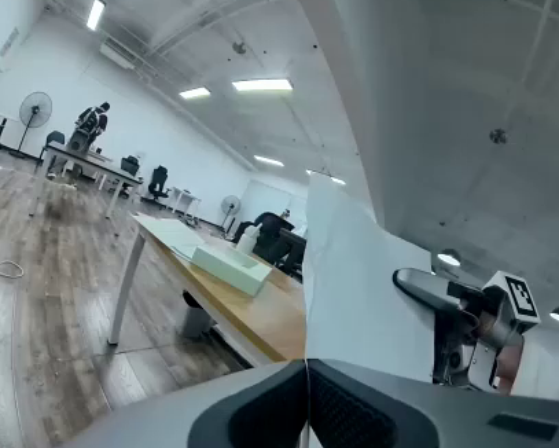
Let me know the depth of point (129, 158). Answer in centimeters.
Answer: Around 443.5 centimeters.
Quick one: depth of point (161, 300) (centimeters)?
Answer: Around 162.2 centimeters.
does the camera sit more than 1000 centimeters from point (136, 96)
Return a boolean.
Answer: False
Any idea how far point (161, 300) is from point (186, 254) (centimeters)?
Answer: Around 131.1 centimeters.
